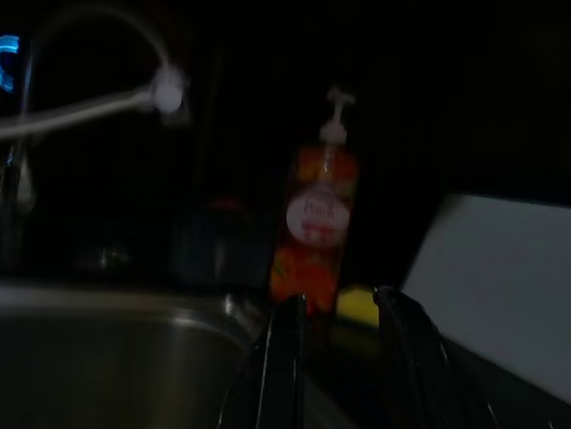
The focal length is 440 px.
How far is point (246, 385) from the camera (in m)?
0.075
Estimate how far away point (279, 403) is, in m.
0.070
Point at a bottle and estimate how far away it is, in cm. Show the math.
Pixel: (323, 178)
Edge pixels: (286, 194), (351, 206)
Size in the image = √((351 − 286)² + (206 − 194)²) = 66 px
True size ≈ 8.5 cm
Depth = focal length × true size ÷ size in the image = 440 × 8.5 ÷ 66 = 56.7 cm
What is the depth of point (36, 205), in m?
0.516
